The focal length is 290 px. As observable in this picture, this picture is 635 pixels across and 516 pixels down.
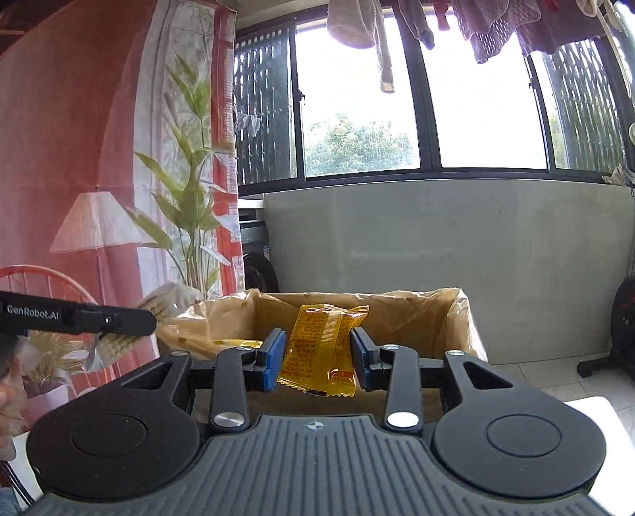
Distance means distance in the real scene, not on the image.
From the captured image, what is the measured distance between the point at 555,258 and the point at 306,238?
1.366 metres

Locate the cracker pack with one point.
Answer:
[166,305]

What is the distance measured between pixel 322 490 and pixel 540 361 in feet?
5.969

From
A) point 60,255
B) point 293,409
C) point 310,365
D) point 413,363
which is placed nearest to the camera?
point 413,363

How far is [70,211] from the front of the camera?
1.435ft

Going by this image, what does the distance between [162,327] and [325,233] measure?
1.319 metres

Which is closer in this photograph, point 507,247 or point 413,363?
point 413,363

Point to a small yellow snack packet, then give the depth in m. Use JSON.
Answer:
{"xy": [321, 349], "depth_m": 0.131}

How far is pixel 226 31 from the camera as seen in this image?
79.7 centimetres

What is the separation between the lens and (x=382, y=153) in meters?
1.537

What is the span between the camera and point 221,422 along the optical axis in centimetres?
5.5

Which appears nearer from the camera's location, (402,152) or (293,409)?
(293,409)

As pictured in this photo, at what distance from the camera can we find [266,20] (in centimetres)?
161.0

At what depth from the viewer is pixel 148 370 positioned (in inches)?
2.97

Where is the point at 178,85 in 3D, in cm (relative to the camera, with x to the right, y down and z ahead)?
(-38.6, -49.5, 66.2)

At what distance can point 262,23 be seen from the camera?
162.5 centimetres

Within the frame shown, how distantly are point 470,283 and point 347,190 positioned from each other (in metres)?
0.788

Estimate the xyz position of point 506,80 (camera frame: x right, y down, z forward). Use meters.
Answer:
(1.103, -1.051, 1.208)

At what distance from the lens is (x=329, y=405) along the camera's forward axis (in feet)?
0.562

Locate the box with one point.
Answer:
[237,342]
